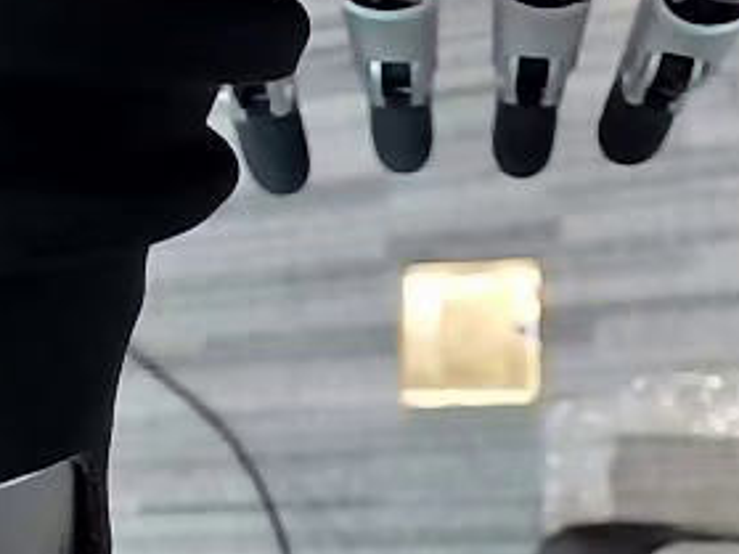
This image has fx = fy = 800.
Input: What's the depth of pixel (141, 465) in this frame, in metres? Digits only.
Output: 0.670
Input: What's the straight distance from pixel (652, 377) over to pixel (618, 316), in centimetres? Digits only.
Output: 5.2
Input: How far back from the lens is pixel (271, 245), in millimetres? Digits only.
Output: 696
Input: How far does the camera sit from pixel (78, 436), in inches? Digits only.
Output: 2.7
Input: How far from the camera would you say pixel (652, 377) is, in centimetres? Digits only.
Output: 55.3
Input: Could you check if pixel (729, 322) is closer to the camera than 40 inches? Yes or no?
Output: Yes.
